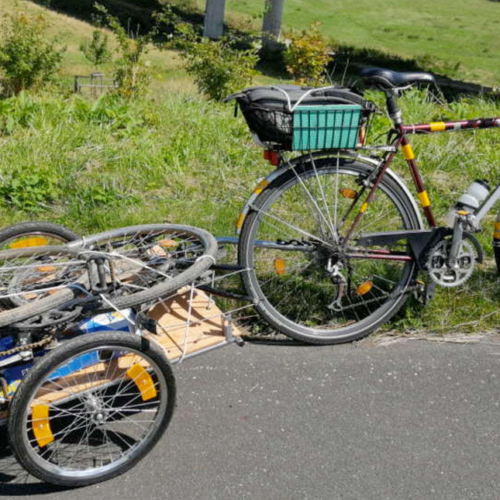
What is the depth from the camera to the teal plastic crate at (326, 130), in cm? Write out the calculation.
Edges: (291, 128), (361, 126)
Actual size across the line of sight ≈ 34.7 cm
Size in the image = √((361 - 291)² + (128 - 126)²) = 70 px
Focal length ≈ 760 px
Distance = focal length × actual size / size in the image = 760 × 34.7 / 70 = 376.7 cm
